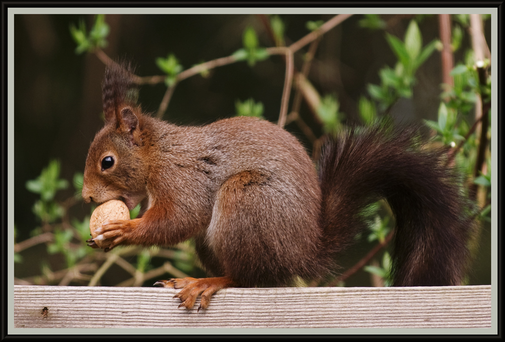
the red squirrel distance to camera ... 551 millimetres
